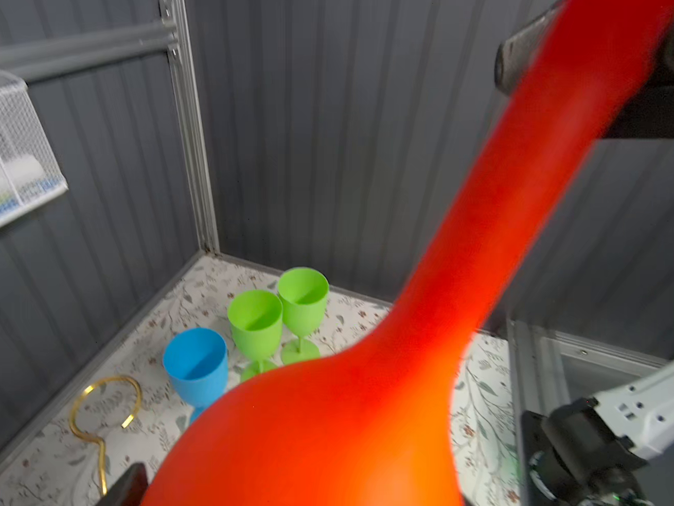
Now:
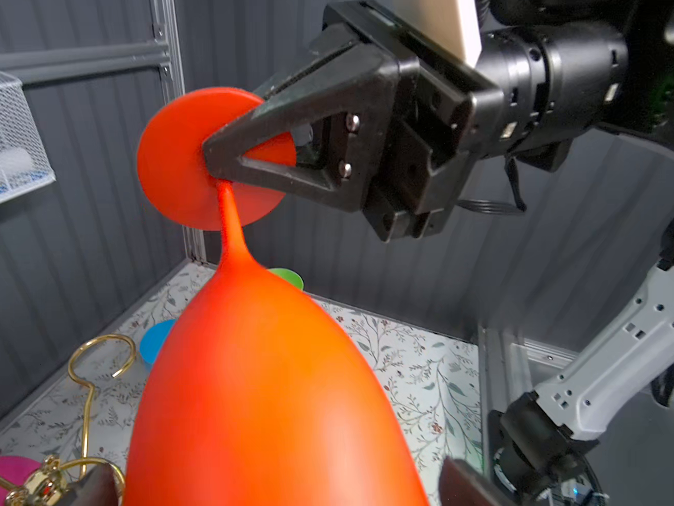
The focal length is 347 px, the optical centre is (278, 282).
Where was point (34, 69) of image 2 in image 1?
[37, 63]
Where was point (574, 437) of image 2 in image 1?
[634, 450]
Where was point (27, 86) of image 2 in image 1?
[30, 83]
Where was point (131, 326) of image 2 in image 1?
[148, 326]
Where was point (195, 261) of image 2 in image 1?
[208, 253]
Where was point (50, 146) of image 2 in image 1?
[58, 149]
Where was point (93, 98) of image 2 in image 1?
[99, 89]
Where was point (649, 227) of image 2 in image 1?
out of view
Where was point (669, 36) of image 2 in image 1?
out of view
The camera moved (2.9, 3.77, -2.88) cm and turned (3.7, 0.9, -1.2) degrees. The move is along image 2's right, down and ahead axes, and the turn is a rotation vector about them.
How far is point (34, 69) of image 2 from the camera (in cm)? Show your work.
Same point in image 1: (37, 63)
Lens distortion: small, but non-square pixels can throw off triangulation
Depth by eye ≈ 49.4 cm
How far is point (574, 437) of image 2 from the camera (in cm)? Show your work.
Same point in image 1: (634, 450)
Lens distortion: small, but non-square pixels can throw off triangulation
Depth by eye ≈ 39.0 cm
